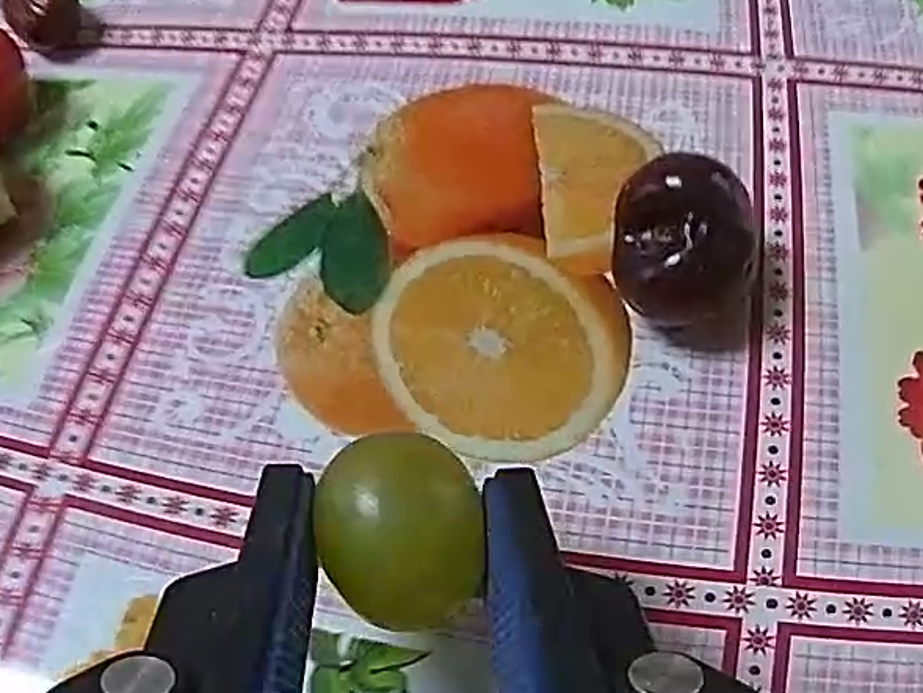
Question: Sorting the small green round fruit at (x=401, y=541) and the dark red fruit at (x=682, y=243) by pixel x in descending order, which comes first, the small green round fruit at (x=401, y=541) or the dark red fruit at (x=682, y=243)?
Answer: the dark red fruit

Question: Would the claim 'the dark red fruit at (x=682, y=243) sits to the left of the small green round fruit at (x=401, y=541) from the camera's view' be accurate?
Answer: no

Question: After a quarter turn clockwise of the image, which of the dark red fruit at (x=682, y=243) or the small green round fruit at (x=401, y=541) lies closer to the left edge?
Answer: the small green round fruit

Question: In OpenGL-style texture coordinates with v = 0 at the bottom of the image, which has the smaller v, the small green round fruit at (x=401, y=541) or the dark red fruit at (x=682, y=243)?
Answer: the small green round fruit

